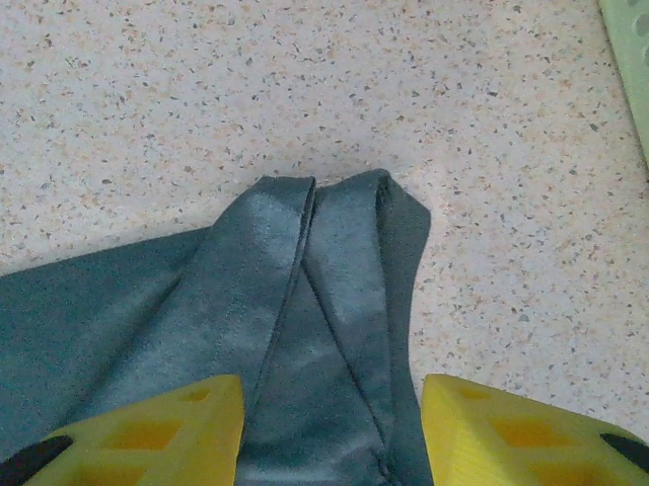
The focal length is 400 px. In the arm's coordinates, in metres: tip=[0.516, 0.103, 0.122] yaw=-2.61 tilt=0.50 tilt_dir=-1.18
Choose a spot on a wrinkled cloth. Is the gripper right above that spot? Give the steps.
Wrinkled cloth: at (287, 296)
Going straight down, the gripper lands at: (315, 328)
Gap right in the picture ≈ -0.013 m
Gap up in the picture ≈ 0.016 m
Picture right, in the arm's axes = (cos(yaw), sin(yaw)) = (cos(-2.61), sin(-2.61)) = (-0.862, -0.507)
Picture up, in the arm's axes = (-sin(yaw), cos(yaw)) = (0.507, -0.862)
Move = gap right × picture right + gap up × picture up = -0.013 × (-0.862, -0.507) + 0.016 × (0.507, -0.862) = (0.019, -0.007) m
New position = tip + move = (0.516, 0.103) + (0.019, -0.007) = (0.535, 0.096) m
Distance to move = √(0.019² + (-0.007)²) = 0.02025 m
Lined up (within 0.02 m)? 0.02025 ≥ 0.02, so no
